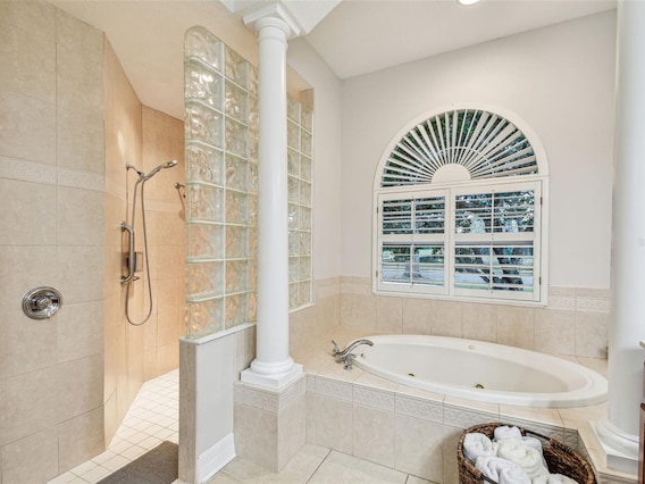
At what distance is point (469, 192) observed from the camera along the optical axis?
8.46ft

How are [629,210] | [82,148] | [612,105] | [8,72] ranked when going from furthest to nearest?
[612,105], [82,148], [8,72], [629,210]

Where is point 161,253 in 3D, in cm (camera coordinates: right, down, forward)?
(-149, 11, 305)

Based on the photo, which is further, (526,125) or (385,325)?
(385,325)

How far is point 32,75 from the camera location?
162 centimetres

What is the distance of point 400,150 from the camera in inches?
113

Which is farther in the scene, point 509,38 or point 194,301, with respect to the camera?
point 509,38

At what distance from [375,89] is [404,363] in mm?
2324

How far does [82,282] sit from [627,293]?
250 cm

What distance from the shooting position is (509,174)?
2465mm

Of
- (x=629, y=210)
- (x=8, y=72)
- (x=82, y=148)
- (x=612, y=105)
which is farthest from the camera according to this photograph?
(x=612, y=105)

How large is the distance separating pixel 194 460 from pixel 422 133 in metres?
2.71

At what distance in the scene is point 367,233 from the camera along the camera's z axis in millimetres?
2988

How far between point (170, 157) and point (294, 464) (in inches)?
108

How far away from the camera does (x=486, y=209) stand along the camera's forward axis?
2521 millimetres

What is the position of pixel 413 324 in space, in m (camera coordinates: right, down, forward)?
(0.76, 0.69, 2.79)

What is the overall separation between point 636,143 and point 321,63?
2271 mm

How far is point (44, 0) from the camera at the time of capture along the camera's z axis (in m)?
1.64

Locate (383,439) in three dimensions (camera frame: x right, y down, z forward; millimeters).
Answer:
(329, 1072, 1821)

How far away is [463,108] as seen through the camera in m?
2.62

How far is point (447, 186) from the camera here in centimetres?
265

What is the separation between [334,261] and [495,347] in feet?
4.57

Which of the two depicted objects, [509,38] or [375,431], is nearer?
[375,431]
